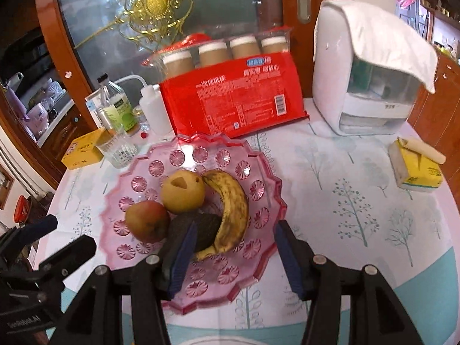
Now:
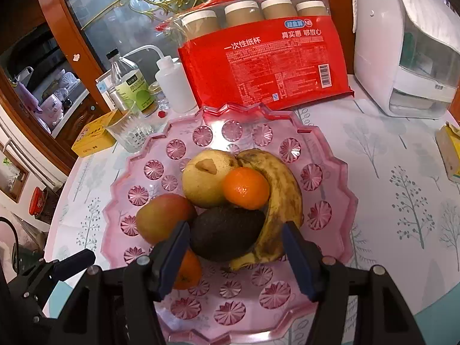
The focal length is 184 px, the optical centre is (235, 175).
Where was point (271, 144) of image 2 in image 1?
[229, 165]
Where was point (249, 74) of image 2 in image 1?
[215, 108]
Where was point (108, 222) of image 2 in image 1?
[104, 225]
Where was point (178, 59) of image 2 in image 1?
[159, 88]
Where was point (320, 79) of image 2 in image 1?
[276, 108]
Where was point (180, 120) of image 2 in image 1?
[160, 145]
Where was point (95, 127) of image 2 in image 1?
[85, 143]
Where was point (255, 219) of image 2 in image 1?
[214, 221]
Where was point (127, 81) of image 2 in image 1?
[115, 104]
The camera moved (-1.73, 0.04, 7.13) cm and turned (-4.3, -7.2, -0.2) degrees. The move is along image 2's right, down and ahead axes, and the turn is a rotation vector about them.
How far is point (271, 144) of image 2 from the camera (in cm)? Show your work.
Same point in image 1: (229, 165)
Lens distortion: small
With the camera's turn undone = (229, 165) rotated by (4.3, 7.2, 0.2) degrees = (252, 151)
Disparity in x = 252 - 271 = -19 px
Pixels from centre = 252 - 235 = 17 px
Depth = (focal length * move right - pixels from centre * move ahead) / disparity = (184 * (-1.73) - 17 * 7.13) / (-19) = (-318.32 - 121.21) / (-19) = -439.53 / (-19) = 23.1 cm
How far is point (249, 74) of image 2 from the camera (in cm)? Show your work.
Same point in image 1: (215, 108)
Lens distortion: too large to triangulate
Depth ≈ 24.0 cm
